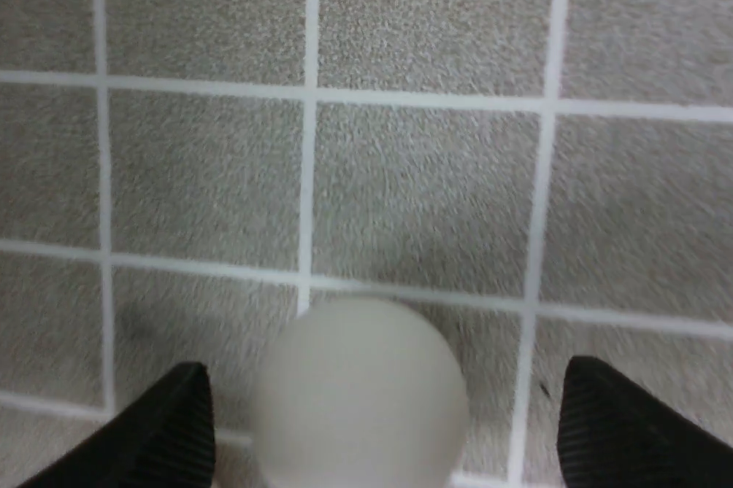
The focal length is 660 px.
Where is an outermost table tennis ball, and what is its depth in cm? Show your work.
Position in the image: (358, 394)
Edge pixels: (255, 393), (466, 393)
Size in pixels = 466 - 255 = 211 px
True size ≈ 3.7 cm
Depth = focal length × true size / size in pixels = 660 × 3.7 / 211 = 11.6 cm
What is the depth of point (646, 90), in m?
0.124
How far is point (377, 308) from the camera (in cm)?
11.2
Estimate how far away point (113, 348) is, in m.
0.161
